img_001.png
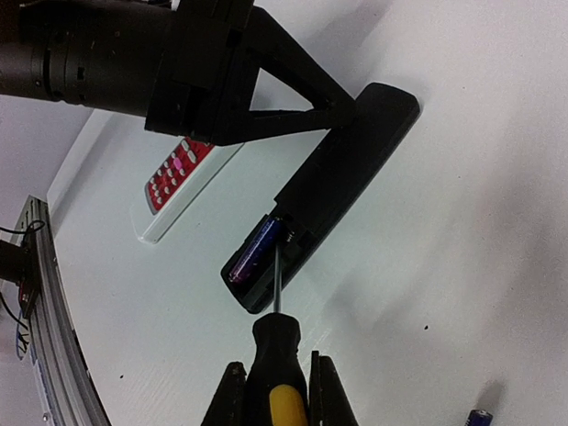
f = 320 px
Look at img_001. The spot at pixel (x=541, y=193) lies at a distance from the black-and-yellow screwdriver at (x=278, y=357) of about 13.5 cm.
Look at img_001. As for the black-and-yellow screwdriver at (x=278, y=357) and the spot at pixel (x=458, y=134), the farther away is the spot at pixel (x=458, y=134).
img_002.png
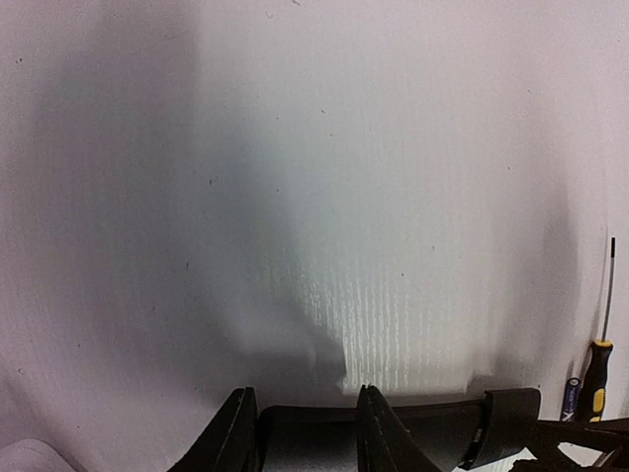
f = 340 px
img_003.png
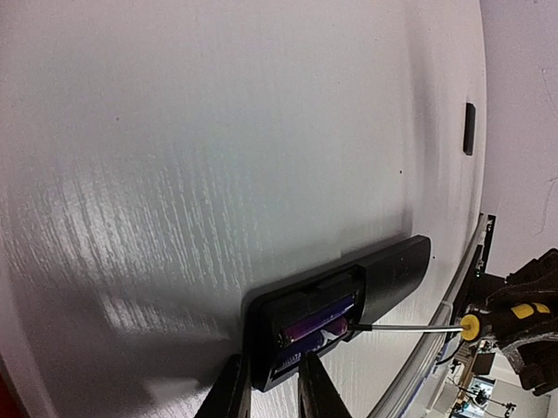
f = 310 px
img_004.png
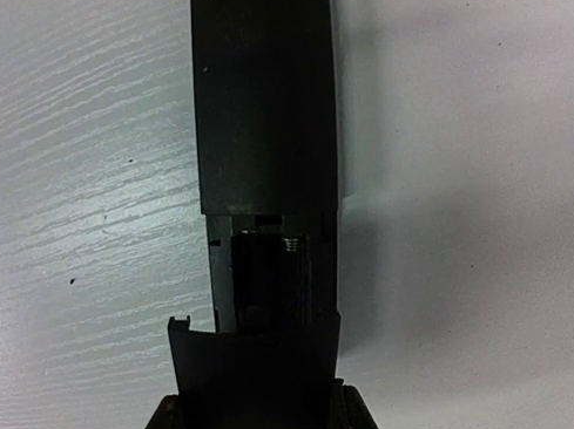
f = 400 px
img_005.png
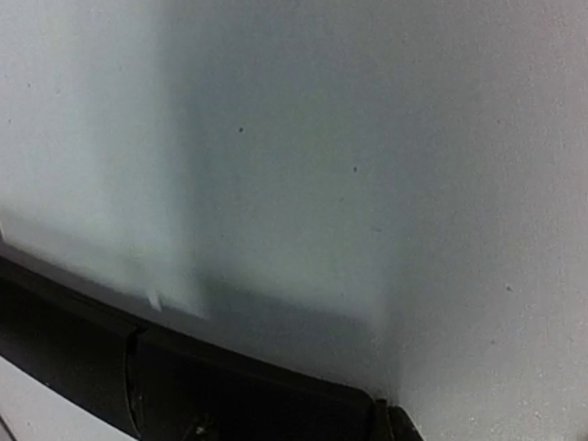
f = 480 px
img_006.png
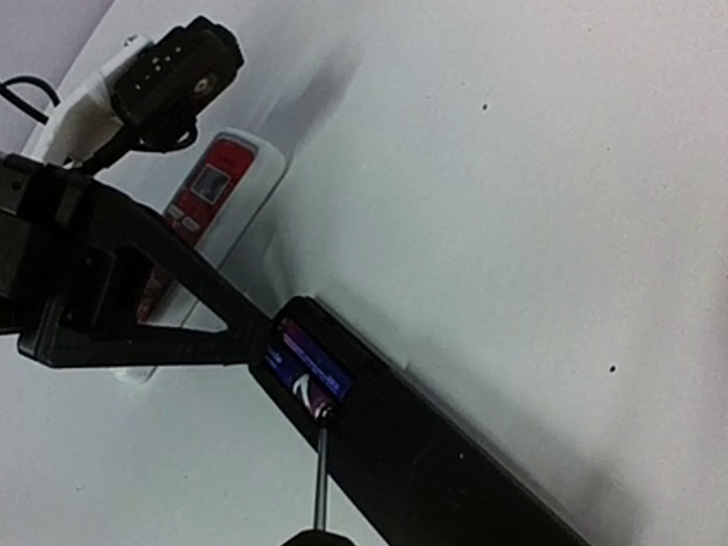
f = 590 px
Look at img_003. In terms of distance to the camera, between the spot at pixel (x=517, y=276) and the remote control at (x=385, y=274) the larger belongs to the spot at pixel (x=517, y=276).
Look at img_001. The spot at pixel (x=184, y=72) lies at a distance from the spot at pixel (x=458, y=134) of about 13.5 cm.
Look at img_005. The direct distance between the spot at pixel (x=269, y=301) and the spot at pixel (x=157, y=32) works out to 6.3 cm.
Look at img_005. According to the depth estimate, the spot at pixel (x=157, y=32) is 9.5 cm from the camera.
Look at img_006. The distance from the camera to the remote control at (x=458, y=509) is 14.6 cm.
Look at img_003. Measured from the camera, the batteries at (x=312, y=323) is 10.2 cm away.
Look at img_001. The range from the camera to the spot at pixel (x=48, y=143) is 51.1 cm.
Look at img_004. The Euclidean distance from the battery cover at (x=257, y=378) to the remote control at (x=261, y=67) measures 7.5 cm.
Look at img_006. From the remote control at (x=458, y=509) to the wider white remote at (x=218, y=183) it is 18.6 cm.
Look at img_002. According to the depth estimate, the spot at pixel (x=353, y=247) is 10.5 cm from the camera.
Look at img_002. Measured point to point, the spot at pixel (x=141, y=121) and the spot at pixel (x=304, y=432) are 10.3 cm apart.
